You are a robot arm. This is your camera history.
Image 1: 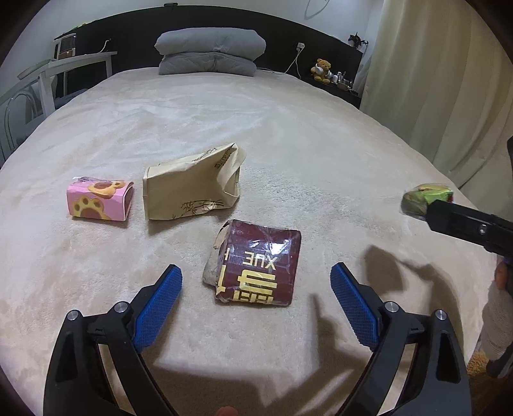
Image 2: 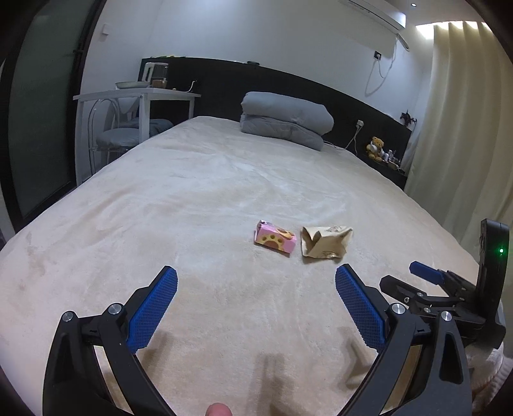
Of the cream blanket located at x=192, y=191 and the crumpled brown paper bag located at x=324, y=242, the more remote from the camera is the cream blanket.
